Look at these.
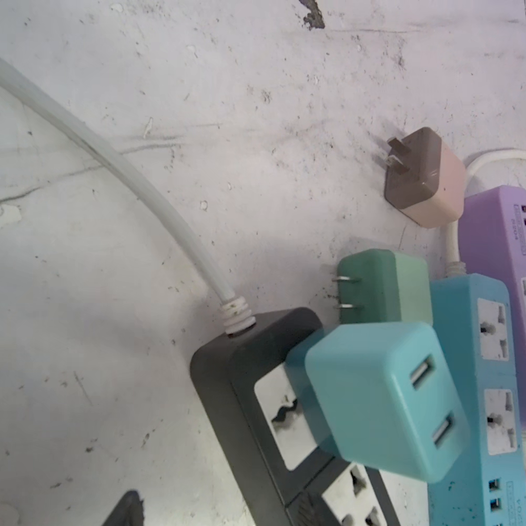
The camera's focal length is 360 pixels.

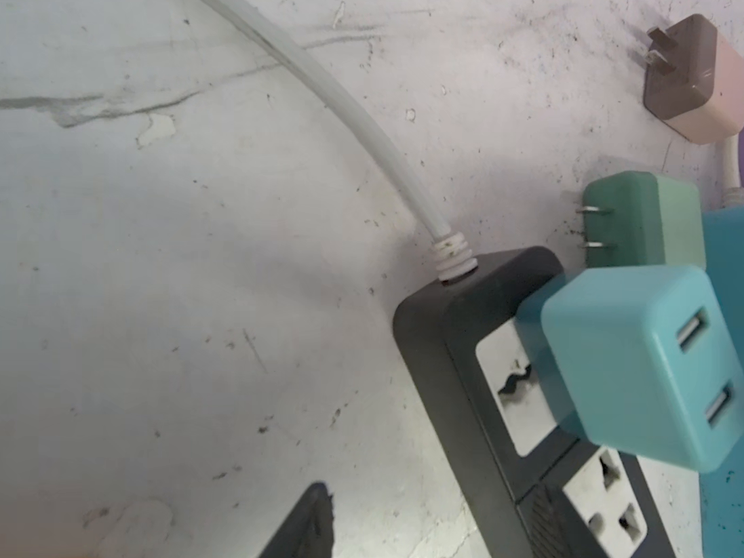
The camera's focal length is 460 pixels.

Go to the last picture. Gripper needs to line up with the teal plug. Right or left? Right.
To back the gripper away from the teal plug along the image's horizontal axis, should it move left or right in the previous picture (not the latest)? Left.
